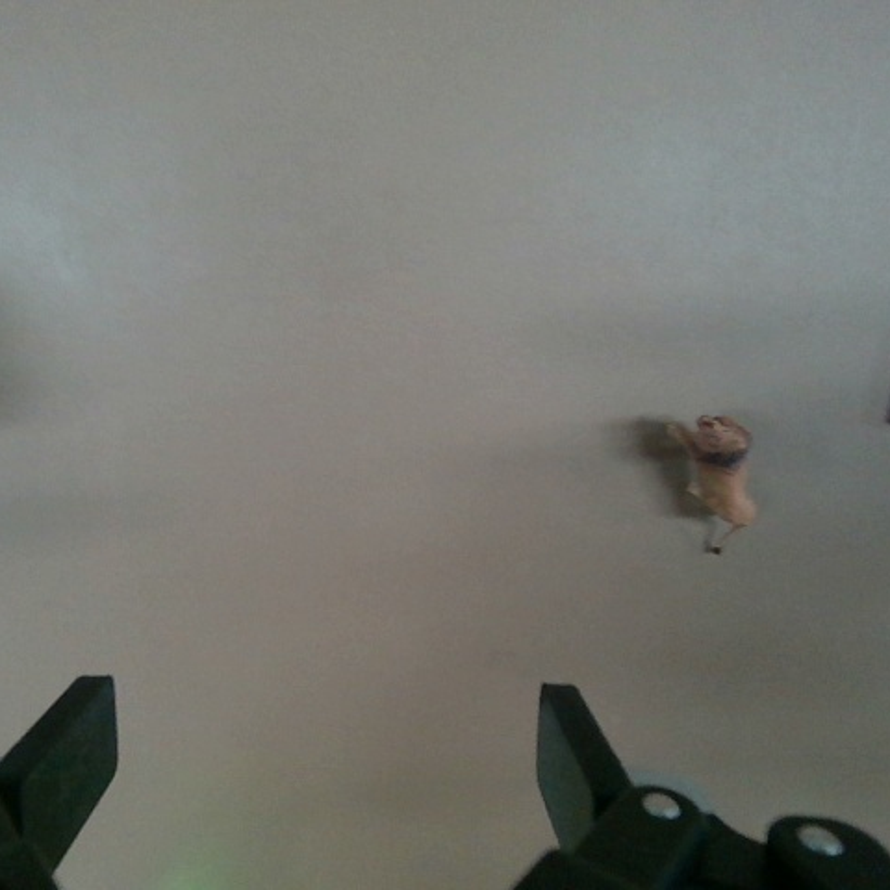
Question: Gripper-frame vertical error to the lion @ (720, 475)? [inches]
Answer: up by 0.7

Question: how far sideways is the lion @ (720, 475) from the tool tip
[inches]
Answer: right by 9.8

Question: Looking down the gripper's axis, how far ahead of the tips is the lion @ (720, 475)? [inches] Digits only.
Answer: 13.0

